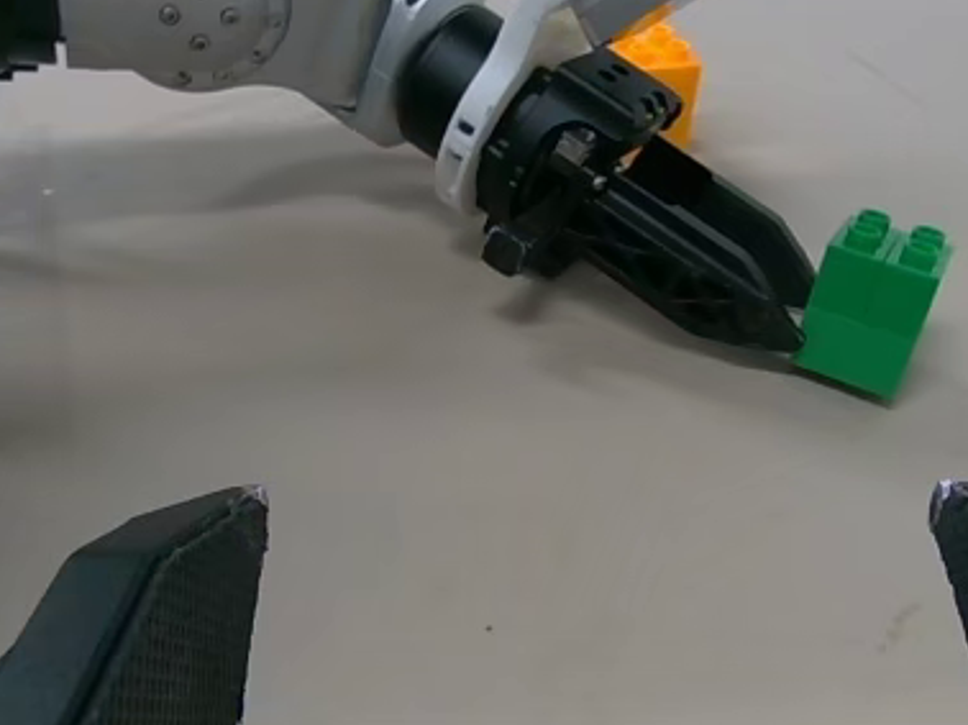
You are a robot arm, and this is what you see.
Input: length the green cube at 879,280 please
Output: 0.043 meters, roughly.
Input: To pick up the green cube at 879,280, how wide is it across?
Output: The green cube at 879,280: about 0.029 meters.
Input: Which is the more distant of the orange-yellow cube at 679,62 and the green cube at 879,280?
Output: The orange-yellow cube is the farther one.
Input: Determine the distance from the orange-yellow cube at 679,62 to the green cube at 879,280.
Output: Just about 0.139 meters.
